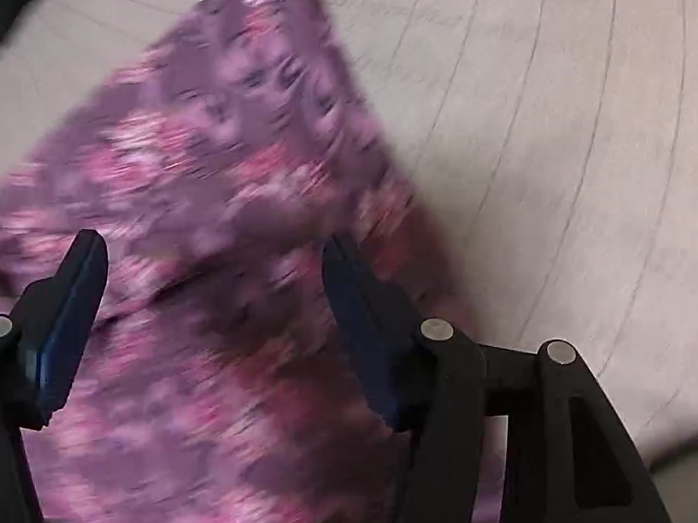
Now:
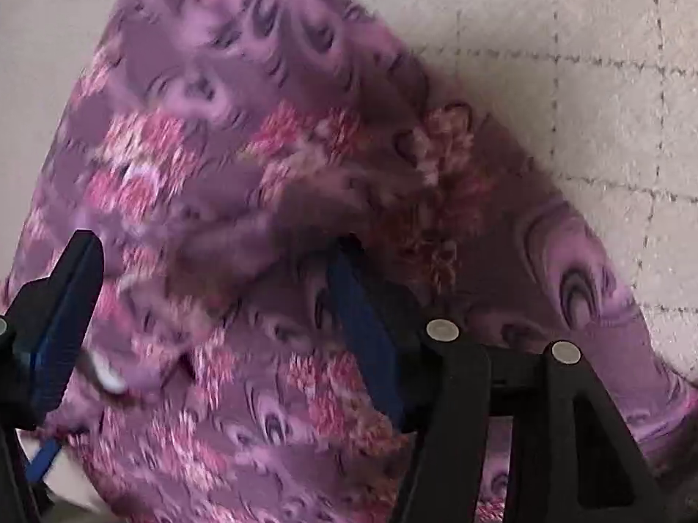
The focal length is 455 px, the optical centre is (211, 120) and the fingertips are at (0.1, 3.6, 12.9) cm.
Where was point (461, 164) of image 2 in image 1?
[390, 230]
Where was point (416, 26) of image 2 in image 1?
[398, 127]
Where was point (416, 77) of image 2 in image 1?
[379, 161]
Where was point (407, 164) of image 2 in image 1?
[350, 216]
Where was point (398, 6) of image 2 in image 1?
[391, 107]
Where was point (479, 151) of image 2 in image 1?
[406, 227]
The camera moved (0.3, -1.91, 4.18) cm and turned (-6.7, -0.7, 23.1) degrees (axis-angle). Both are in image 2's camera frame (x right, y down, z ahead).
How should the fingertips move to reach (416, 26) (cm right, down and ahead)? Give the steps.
Match in image 1: (398, 127)
Lens distortion: too large to triangulate
Depth ≈ 15.3 cm
Right of the camera ≈ 7.5 cm
Down from the camera ≈ -3.5 cm
From the fingertips = (right, down, depth) − fingertips = (7.5, -3.5, 15.3) − (0.1, 3.6, 12.9) = (7.4, -7.1, 2.4) cm
Would closing now pinch that exact spot? no
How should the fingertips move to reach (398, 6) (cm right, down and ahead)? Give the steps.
Match in image 1: (391, 107)
Lens distortion: too large to triangulate
Depth ≈ 15.9 cm
Right of the camera ≈ 7.1 cm
Down from the camera ≈ -4.4 cm
From the fingertips = (right, down, depth) − fingertips = (7.1, -4.4, 15.9) − (0.1, 3.6, 12.9) = (7.0, -8.0, 3.0) cm
Would closing now pinch that exact spot? no
